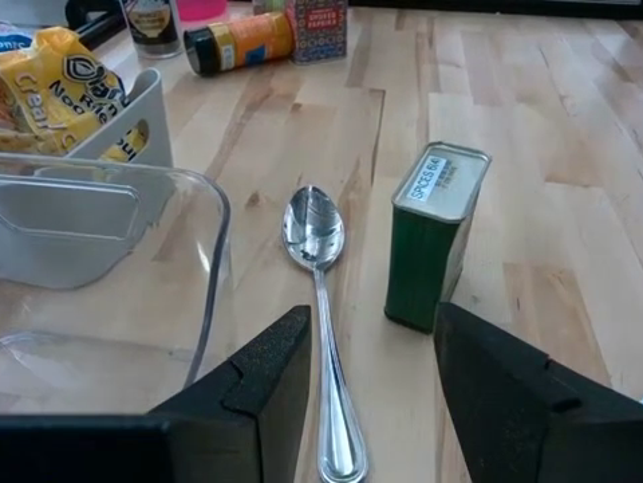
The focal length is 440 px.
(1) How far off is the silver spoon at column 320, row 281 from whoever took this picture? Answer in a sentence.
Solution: Along the camera's viewing axis, the silver spoon at column 320, row 281 is 256mm out.
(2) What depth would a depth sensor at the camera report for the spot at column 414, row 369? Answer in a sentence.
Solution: The distance from the camera to the spot at column 414, row 369 is 216mm.
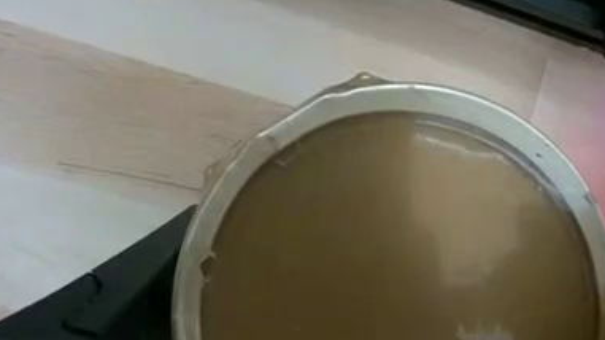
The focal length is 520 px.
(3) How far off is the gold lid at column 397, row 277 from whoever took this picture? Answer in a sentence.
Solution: Along the camera's viewing axis, the gold lid at column 397, row 277 is 65mm out.
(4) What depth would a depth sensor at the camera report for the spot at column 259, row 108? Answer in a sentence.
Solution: The distance from the camera to the spot at column 259, row 108 is 172mm.
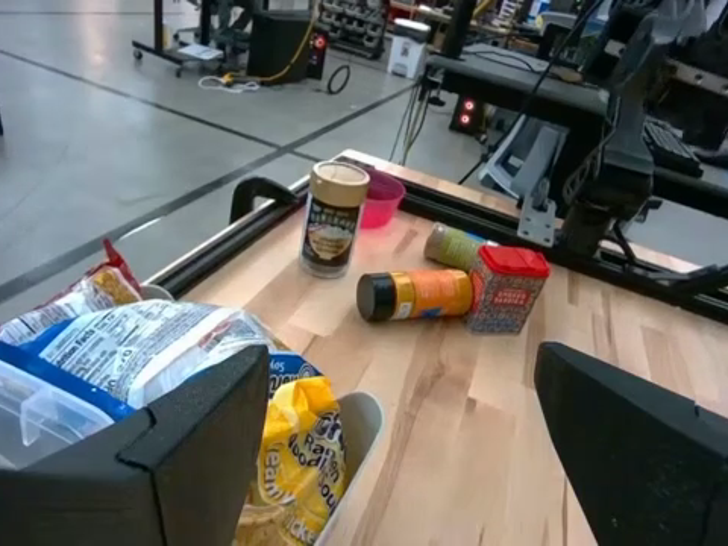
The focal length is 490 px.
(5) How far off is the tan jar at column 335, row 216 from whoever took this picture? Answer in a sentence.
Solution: Along the camera's viewing axis, the tan jar at column 335, row 216 is 490mm out.
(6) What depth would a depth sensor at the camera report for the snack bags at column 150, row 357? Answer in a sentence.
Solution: The distance from the camera to the snack bags at column 150, row 357 is 240mm.
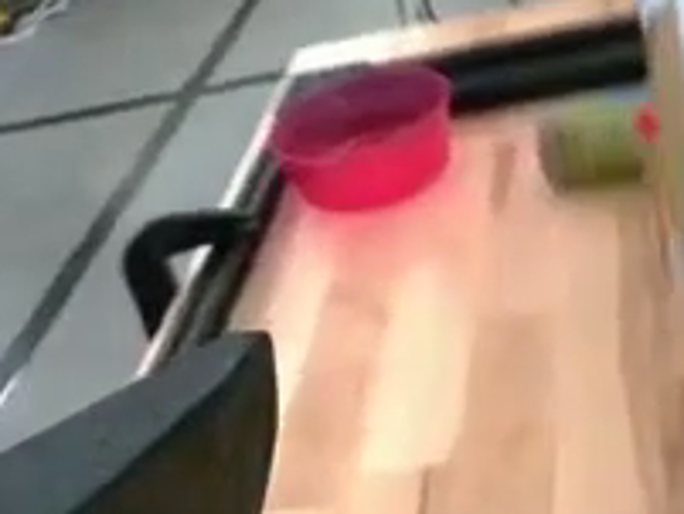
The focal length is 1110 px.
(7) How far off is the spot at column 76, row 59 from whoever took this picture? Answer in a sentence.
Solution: Along the camera's viewing axis, the spot at column 76, row 59 is 3678mm out.
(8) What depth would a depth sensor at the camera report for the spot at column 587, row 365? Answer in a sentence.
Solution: The distance from the camera to the spot at column 587, row 365 is 494mm.
